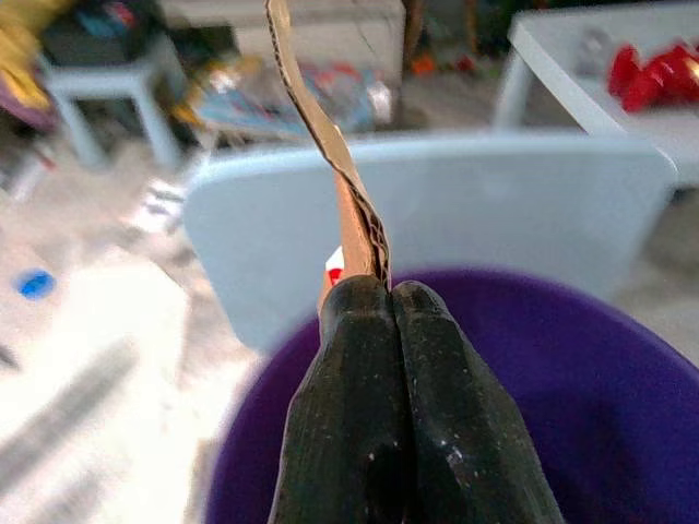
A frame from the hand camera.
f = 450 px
Along the viewing direction, how far away is point (298,246) in millimeters? No need to be exact.

330

Along the viewing direction, how far away is point (561,36) in millimeters? No need to be exact.

812

Along the viewing direction, how far away is point (90,466) in millimeters? No need to be exact.

764

Along the viewing direction, how far away is point (662,394) in millimeters? No need to be exact.

256

Along the viewing direction, how far away is point (244,481) in millimeters? No need to be exact.

217

Along the viewing direction, how far away is point (504,193) in millimeters? No need to be exact.

312

Quick one: depth of point (56,382) in millimeters? No need to be exact.

868

How far apart, point to point, are point (504,193) and point (56,382) in millimeters? No need to be exact.

929

